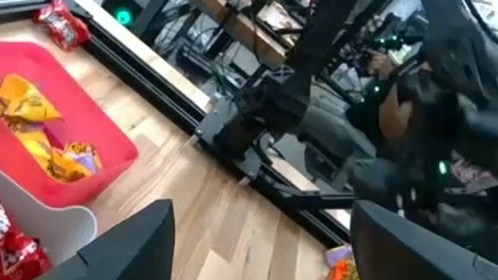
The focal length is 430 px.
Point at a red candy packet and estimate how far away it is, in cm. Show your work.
Position in the image: (67, 28)
Endpoints: (45, 7), (79, 44)
Apparent size = √((79 - 45)² + (44 - 7)²) = 50 px
Physical size ≈ 7.4 cm
Distance from the camera = focal length · physical size / apparent size = 430 · 7.4 / 50 = 63.6 cm
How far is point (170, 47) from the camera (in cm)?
271.0
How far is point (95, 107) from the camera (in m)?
0.48
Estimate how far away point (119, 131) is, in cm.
47.7
